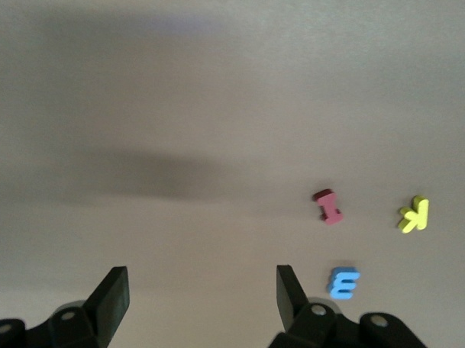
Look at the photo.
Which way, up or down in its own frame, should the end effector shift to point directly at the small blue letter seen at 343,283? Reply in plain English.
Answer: For pointing at the small blue letter seen at 343,283, the required vertical shift in the tool frame is down.
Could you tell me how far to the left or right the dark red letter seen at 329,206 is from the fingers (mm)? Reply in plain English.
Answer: Probably 104 millimeters right.
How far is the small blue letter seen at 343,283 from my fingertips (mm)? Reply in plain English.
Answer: About 197 millimeters from the small blue letter seen at 343,283.
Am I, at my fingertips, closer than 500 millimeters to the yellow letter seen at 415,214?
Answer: yes
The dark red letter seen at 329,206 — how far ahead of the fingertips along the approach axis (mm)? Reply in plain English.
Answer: 93 millimeters more.
